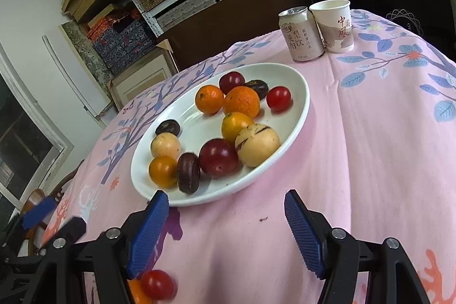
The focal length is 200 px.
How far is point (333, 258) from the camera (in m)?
0.061
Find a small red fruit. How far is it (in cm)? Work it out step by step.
Position in the image: (234, 79)
Endpoints: (219, 87), (241, 75)
Apparent size = sqrt((241 - 219)**2 + (87 - 75)**2) = 25 px
Actual size ~ 3.9 cm
Depth = focal length * actual size / apparent size = 200 * 3.9 / 25 = 31.2 cm
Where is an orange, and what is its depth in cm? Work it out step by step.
Position in the image: (243, 100)
Endpoints: (225, 97), (259, 104)
Apparent size = sqrt((259 - 225)**2 + (104 - 97)**2) = 35 px
Actual size ~ 4.2 cm
Depth = focal length * actual size / apparent size = 200 * 4.2 / 35 = 24.0 cm
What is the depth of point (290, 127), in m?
0.207
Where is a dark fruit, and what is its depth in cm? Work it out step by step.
Position in the image: (217, 156)
Endpoints: (211, 139), (224, 175)
Apparent size = sqrt((224 - 211)**2 + (175 - 139)**2) = 38 px
Actual size ~ 3.6 cm
Depth = focal length * actual size / apparent size = 200 * 3.6 / 38 = 18.9 cm
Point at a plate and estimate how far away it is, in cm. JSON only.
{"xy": [199, 128], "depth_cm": 30.3}
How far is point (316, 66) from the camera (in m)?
0.288
